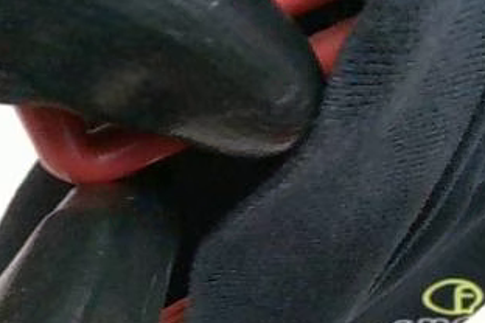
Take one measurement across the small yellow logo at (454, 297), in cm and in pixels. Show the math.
Actual size ~ 2.1 cm
Edge pixels: (422, 297), (484, 297)
Size in pixels = 484 - 422 = 62 px
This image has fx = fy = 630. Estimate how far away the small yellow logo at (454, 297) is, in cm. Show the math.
Depth = focal length * actual size / size in pixels = 630 * 2.1 / 62 = 21.3 cm
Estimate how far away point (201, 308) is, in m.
0.100
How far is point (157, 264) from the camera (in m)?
0.075
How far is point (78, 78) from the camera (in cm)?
6.1
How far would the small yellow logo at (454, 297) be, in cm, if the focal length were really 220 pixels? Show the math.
Depth = focal length * actual size / size in pixels = 220 * 2.1 / 62 = 7.5 cm
